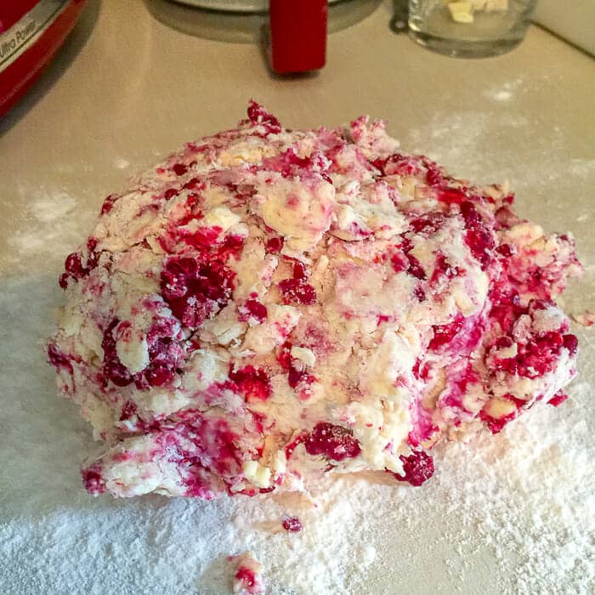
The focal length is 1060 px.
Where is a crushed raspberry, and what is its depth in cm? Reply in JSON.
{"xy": [534, 356], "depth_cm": 35.7}
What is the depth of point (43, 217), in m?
0.46
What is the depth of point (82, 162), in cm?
49.2
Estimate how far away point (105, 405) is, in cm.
35.8
